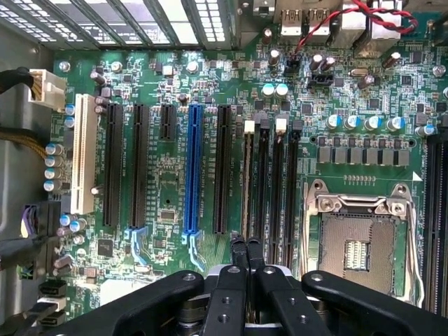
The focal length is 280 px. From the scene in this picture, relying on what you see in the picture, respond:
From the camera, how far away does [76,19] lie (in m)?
0.168

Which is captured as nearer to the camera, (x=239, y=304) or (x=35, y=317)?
(x=239, y=304)

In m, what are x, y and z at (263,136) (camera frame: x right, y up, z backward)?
(0.027, 0.023, -0.189)

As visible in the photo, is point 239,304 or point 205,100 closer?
point 239,304

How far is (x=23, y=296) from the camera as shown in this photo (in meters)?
0.203

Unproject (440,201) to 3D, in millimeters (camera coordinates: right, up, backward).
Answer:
(146, -20, -183)

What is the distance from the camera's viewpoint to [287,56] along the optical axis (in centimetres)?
19.4

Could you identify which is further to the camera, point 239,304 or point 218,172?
point 218,172

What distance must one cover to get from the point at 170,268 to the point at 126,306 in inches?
4.89

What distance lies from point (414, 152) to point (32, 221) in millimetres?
260

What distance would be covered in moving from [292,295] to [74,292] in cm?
18.9

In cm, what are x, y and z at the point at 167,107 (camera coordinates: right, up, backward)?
(-4.0, 4.5, -19.5)

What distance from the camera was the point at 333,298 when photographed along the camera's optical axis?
94 millimetres

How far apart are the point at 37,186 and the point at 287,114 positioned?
19.2cm

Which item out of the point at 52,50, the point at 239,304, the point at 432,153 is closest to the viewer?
the point at 239,304

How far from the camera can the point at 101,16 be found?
16.4 centimetres

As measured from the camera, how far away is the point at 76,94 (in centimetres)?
20.9

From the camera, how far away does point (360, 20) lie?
0.538 feet

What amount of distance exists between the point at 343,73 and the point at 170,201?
15.2cm

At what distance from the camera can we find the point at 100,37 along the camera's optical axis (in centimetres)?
19.1

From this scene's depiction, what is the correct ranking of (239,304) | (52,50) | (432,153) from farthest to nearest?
(52,50), (432,153), (239,304)

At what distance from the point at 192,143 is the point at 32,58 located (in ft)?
0.445

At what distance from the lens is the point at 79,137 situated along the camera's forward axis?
19.5 centimetres
